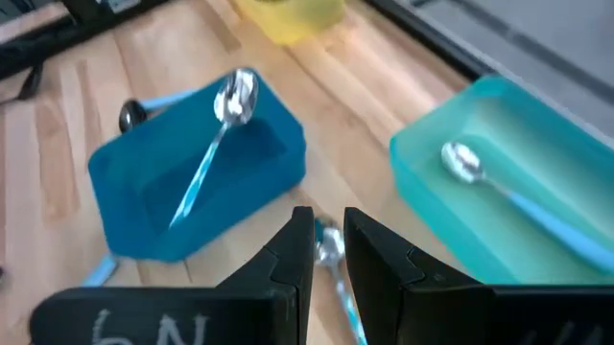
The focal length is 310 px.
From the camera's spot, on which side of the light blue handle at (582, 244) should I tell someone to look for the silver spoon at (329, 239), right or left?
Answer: left
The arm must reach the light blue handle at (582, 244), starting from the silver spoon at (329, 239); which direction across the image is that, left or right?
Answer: right
